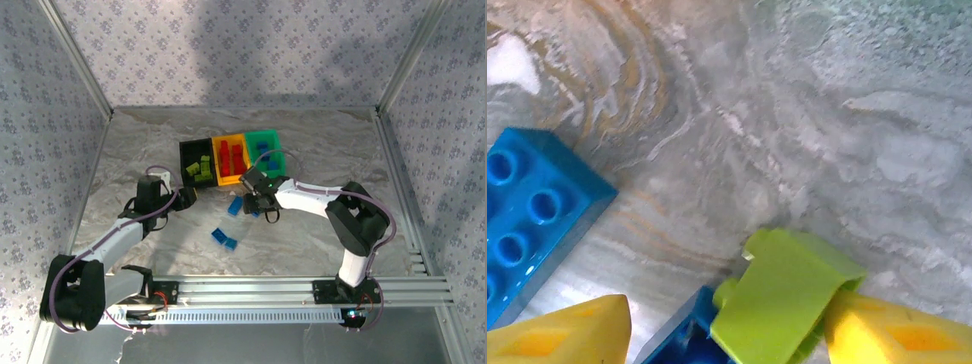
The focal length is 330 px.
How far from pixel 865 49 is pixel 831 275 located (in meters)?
0.067

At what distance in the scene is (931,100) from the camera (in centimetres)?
9.9

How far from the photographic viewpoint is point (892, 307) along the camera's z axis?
0.079m

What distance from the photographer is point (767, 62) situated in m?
0.102

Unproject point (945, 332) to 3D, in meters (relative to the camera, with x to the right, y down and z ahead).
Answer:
(0.044, 0.030, 0.068)

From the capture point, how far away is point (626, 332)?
0.299ft

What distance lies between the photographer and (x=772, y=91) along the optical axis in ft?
0.335

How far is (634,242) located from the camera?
0.362 ft

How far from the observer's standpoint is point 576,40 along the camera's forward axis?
0.106 metres

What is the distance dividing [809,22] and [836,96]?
24 mm

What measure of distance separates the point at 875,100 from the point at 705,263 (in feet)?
0.240

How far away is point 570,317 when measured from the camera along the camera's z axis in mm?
75

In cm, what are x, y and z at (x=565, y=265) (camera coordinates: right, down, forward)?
(-5.7, 2.9, 11.3)

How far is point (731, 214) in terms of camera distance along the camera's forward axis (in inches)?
4.20

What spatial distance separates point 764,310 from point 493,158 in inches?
3.28

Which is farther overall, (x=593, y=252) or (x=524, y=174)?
(x=593, y=252)

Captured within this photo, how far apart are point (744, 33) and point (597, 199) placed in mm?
66

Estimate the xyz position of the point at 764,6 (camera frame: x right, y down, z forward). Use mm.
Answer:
(11, -53, 100)
